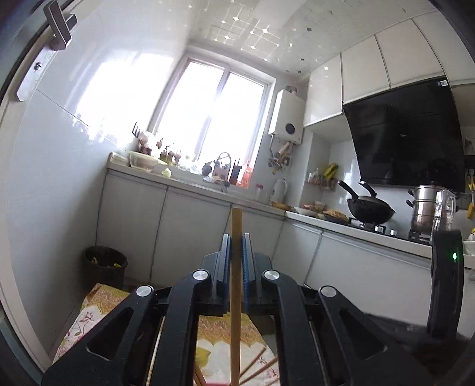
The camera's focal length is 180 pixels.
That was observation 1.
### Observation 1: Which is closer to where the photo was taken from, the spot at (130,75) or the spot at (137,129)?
the spot at (130,75)

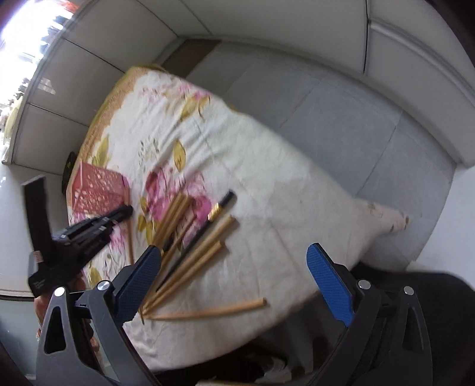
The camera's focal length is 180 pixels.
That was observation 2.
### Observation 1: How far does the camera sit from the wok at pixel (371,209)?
about 80.1 cm

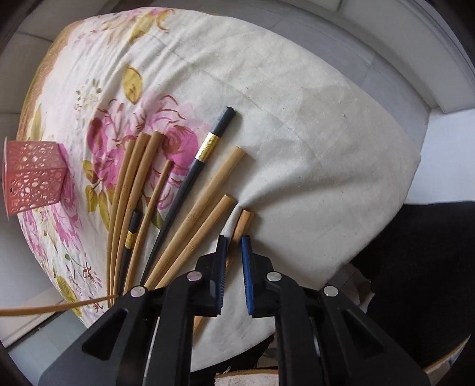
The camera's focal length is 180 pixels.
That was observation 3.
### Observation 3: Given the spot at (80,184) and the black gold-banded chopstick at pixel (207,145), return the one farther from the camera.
the spot at (80,184)

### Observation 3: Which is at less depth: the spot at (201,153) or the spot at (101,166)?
the spot at (201,153)

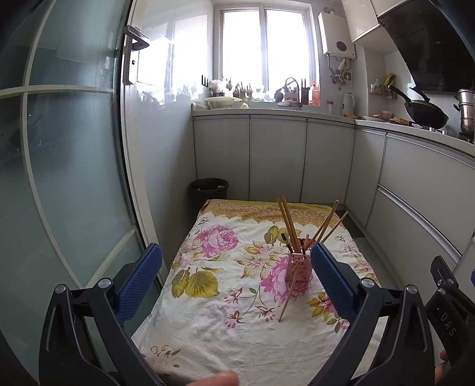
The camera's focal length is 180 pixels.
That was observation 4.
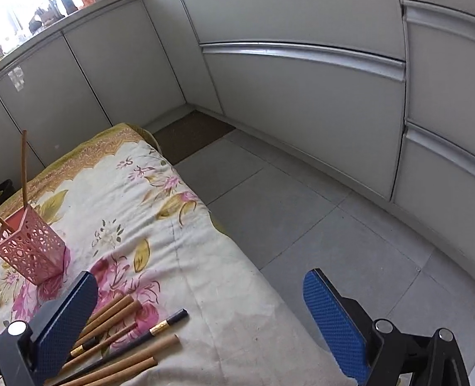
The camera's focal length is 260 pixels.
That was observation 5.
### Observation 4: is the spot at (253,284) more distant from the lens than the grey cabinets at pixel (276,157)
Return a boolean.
false

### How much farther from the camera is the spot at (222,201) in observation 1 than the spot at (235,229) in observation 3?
98.6 cm

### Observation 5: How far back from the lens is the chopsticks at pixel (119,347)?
about 20.5 cm

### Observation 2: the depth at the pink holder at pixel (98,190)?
about 25.2 cm

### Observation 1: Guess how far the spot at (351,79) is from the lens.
about 100.9 cm

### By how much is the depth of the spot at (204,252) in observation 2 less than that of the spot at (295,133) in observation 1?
150.1 cm

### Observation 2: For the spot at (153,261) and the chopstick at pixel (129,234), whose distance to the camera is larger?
the chopstick at pixel (129,234)

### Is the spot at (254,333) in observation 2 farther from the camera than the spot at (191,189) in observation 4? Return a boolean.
false

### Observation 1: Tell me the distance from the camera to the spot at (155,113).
about 152.9 cm

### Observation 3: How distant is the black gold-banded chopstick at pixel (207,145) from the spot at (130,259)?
about 13.8 cm

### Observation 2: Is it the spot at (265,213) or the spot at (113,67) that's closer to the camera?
the spot at (265,213)

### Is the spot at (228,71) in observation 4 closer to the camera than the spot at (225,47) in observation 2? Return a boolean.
false

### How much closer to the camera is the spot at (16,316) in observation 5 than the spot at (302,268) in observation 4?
16.9 cm

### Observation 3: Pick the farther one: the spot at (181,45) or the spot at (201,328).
the spot at (201,328)

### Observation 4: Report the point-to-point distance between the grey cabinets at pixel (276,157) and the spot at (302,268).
about 95.4 cm

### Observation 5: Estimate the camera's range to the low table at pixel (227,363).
about 17.9 cm

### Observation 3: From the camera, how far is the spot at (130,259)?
about 15.6 cm

